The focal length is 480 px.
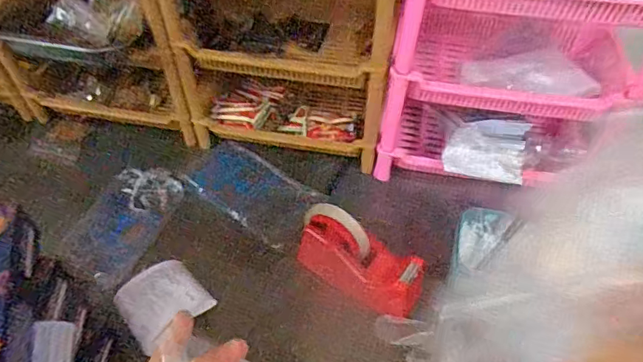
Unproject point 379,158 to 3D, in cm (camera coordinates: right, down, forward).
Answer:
(8.8, -3.5, 72.7)

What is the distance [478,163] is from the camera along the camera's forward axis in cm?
66.1

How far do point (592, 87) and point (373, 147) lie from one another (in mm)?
303

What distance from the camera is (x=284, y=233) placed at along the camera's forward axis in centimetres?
68.6

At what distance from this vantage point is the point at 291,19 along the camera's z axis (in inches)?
28.25

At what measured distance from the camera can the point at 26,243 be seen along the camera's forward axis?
1.466 feet

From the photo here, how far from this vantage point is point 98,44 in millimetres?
649

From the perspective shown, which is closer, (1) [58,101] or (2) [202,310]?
(2) [202,310]

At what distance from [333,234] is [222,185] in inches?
9.19

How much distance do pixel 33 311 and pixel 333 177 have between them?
442 millimetres

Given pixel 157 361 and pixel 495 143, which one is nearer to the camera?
pixel 157 361

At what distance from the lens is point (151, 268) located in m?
0.604

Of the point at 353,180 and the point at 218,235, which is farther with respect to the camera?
the point at 353,180

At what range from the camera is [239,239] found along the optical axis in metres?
0.672

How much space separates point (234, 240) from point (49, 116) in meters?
0.391

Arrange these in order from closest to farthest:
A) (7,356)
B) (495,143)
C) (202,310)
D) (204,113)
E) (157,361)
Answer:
1. (157,361)
2. (7,356)
3. (202,310)
4. (495,143)
5. (204,113)

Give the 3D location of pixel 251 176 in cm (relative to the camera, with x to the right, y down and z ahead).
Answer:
(-11.0, -0.7, 75.2)

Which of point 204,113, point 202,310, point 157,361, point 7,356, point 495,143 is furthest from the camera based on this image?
point 204,113

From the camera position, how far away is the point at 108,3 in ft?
2.147

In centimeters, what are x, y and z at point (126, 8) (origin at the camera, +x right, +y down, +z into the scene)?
(-26.8, -23.6, 65.7)

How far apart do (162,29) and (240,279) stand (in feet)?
1.107

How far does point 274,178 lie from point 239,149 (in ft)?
0.282

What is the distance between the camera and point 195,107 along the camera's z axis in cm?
72.4
